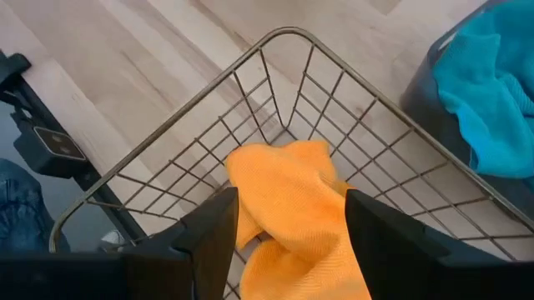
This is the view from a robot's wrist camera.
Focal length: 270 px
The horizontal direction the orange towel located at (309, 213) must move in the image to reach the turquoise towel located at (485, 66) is right.
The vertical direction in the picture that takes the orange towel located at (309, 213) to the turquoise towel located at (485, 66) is up.
